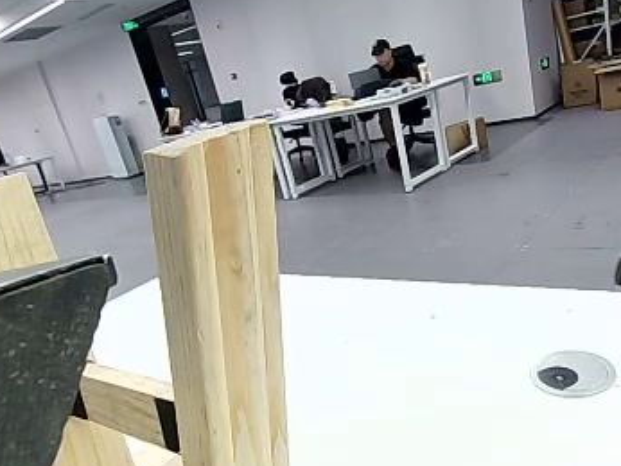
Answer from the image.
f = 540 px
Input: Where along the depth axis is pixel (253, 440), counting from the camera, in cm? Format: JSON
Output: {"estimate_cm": 18.9}
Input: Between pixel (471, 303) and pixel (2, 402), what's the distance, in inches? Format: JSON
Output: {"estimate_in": 19.4}
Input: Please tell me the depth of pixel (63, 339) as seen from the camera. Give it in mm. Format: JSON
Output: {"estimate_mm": 87}
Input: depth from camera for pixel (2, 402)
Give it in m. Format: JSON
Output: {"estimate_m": 0.076}
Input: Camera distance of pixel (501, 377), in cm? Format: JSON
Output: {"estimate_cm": 39.9}
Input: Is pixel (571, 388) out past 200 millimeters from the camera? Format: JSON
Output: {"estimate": true}
